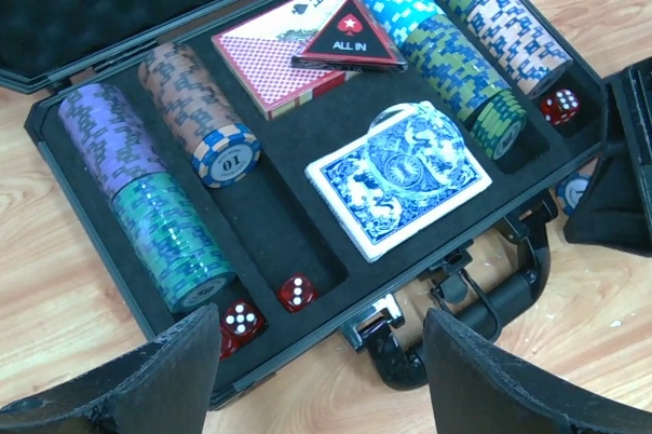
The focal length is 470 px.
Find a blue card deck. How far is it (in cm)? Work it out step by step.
Pixel: (404, 173)
Endpoints: (337, 219), (460, 132)
Size in pixels = √((460 − 337)² + (219 − 132)²) = 151 px
Physical size ≈ 9.0 cm
Distance from the camera = focal length × physical size / size in pixels = 470 × 9.0 / 151 = 28.0 cm
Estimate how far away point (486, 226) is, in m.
0.27
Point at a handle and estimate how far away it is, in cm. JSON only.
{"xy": [500, 307], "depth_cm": 29.0}
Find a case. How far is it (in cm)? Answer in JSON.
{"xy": [42, 43], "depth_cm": 27.8}
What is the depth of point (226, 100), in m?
0.27
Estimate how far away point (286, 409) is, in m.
0.28
